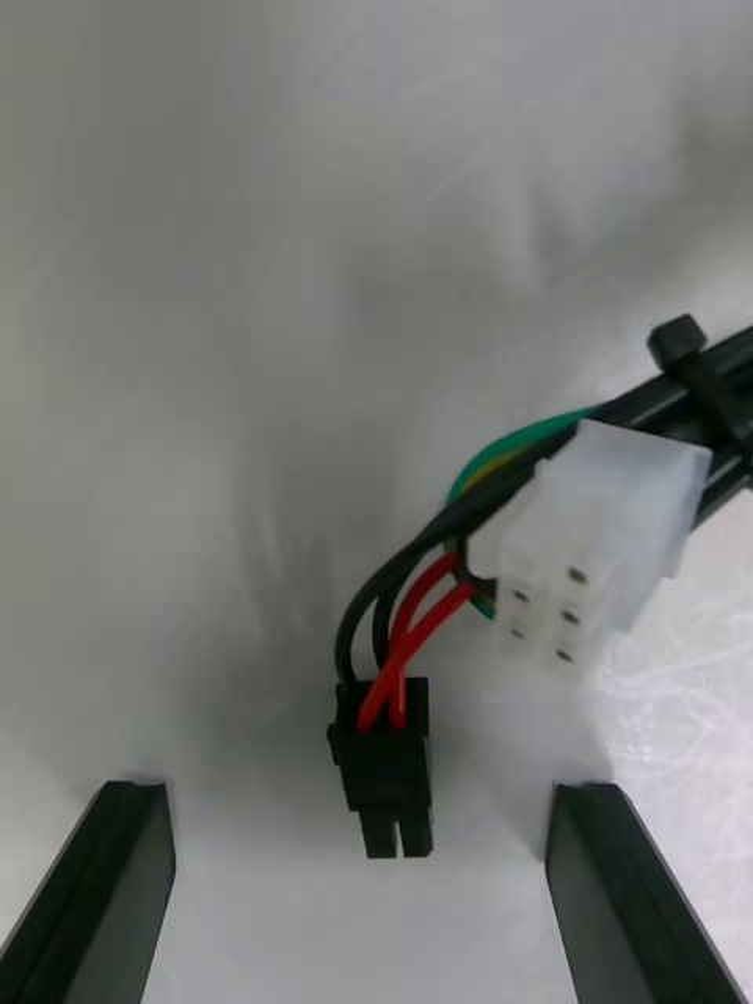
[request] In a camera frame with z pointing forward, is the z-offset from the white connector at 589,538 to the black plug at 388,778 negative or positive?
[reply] positive
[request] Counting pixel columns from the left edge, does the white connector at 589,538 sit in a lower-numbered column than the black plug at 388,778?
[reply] no
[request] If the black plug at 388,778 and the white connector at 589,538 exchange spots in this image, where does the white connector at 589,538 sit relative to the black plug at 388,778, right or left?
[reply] left
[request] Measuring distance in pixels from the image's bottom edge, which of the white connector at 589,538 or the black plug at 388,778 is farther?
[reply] the white connector
